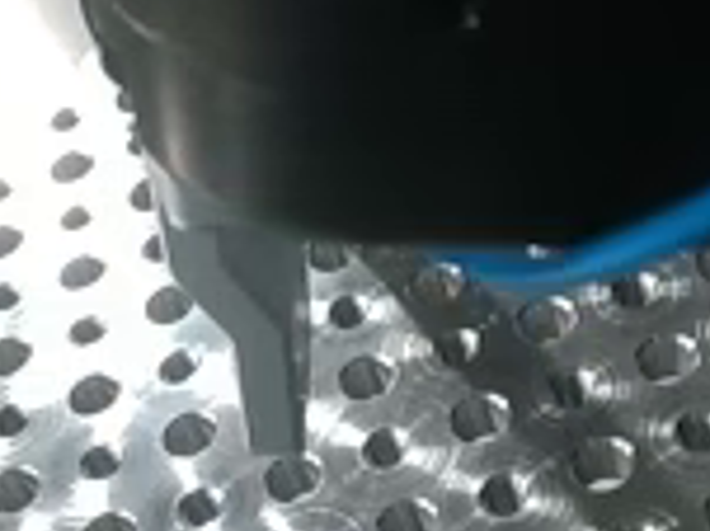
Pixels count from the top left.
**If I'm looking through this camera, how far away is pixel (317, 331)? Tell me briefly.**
Looks like 22.5cm.

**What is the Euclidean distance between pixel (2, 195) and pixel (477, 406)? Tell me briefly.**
Just about 10.7cm.

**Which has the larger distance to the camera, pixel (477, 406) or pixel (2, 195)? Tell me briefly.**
Pixel (2, 195), it's more distant.

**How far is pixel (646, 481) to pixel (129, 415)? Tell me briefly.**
About 8.2cm.

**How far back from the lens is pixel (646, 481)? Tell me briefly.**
It's 19.1cm away.

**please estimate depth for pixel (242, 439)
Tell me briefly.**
Its depth is about 21.4cm.

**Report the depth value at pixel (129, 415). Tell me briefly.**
Maybe 22.3cm.

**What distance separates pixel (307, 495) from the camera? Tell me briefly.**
Pixel (307, 495) sits about 20.4cm away.

